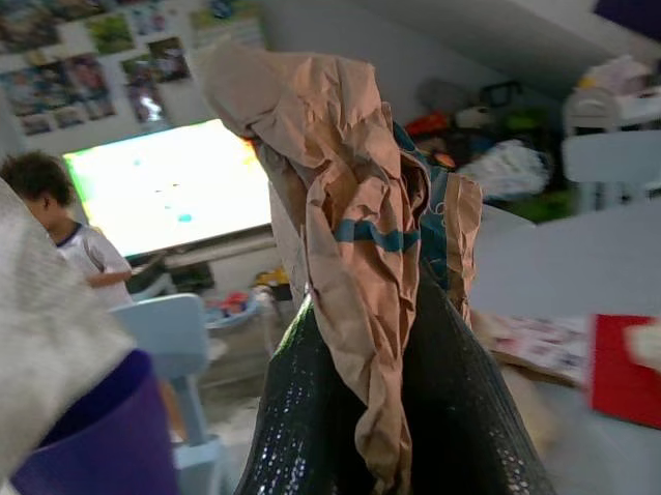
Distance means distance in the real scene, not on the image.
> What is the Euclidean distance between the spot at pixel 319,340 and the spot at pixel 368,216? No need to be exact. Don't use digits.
Two centimetres.
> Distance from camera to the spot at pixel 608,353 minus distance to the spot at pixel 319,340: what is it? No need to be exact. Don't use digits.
Twenty-six centimetres.
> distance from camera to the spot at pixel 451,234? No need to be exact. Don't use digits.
Ten centimetres.
